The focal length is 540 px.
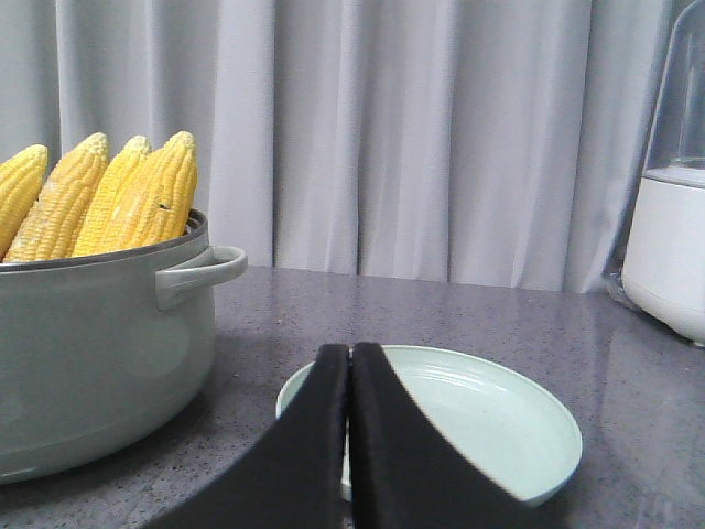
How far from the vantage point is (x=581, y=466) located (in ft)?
1.177

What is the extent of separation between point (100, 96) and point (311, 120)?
29.7 cm

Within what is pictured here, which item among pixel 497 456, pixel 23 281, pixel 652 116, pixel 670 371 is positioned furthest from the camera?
pixel 652 116

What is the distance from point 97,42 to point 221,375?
540mm

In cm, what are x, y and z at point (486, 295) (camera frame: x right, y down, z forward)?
(17.3, 6.3, 71.1)

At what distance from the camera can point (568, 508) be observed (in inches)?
12.52

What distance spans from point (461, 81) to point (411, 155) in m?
0.112

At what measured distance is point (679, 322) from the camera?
1.874 ft

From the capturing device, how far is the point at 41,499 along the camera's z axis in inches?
11.92

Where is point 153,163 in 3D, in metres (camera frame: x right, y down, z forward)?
(-0.145, -0.061, 0.404)

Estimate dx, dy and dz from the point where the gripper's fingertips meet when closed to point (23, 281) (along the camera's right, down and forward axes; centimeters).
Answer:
(-16.1, -1.3, 15.1)

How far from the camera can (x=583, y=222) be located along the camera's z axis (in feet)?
2.392

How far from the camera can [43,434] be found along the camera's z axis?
286 millimetres

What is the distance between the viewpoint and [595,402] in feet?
1.463

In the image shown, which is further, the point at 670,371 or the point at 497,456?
the point at 670,371

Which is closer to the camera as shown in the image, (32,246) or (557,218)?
(32,246)

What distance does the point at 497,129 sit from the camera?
28.37 inches

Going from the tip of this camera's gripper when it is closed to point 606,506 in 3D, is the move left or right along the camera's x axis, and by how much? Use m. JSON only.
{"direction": "right", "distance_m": 0.148}

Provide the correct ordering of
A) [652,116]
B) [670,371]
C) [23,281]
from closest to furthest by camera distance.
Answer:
[23,281], [670,371], [652,116]

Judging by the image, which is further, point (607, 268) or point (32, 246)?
point (607, 268)

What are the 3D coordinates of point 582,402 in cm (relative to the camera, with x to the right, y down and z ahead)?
(18.5, 12.5, 44.5)

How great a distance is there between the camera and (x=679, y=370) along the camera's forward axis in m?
0.514

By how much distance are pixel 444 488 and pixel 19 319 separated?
270 mm

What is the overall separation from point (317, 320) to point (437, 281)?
0.767 feet

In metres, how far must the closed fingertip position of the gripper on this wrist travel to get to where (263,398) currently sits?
0.320

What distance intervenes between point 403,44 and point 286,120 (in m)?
0.182

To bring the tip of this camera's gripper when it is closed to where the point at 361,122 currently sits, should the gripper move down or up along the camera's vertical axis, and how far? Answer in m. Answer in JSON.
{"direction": "up", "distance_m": 0.194}
